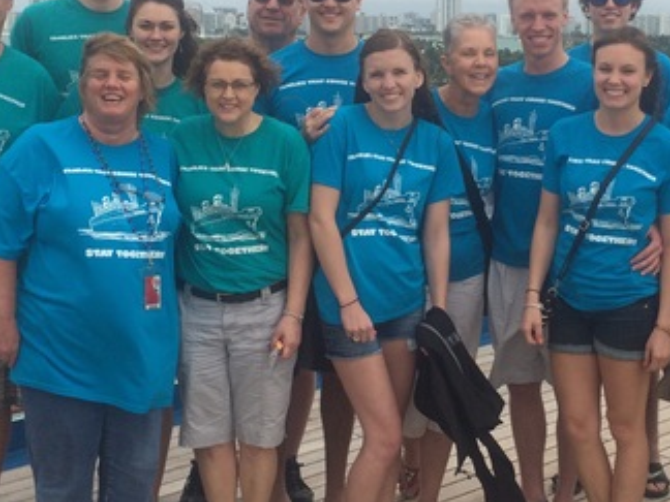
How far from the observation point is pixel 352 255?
2686 millimetres

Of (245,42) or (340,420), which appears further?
(340,420)

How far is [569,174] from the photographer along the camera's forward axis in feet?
8.66

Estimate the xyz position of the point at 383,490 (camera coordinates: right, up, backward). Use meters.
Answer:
(0.13, -0.62, -2.84)

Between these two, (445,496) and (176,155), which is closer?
(176,155)

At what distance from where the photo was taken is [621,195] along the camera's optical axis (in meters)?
2.57

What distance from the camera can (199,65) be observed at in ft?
8.66

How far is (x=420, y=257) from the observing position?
2748 millimetres

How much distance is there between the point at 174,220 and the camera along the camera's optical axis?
2585mm

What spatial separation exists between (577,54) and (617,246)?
71cm

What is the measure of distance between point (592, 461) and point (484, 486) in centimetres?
30

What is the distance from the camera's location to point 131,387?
256 centimetres

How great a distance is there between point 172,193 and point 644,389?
49.4 inches

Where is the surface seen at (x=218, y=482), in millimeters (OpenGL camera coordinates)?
(-288, -577, -2792)

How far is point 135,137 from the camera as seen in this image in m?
2.60

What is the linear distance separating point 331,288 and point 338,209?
0.64 ft

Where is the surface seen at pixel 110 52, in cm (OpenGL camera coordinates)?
(-51, 46, -250)

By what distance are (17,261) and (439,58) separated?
4.19 ft

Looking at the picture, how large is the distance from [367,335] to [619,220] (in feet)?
2.23

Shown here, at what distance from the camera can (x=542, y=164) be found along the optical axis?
285 centimetres
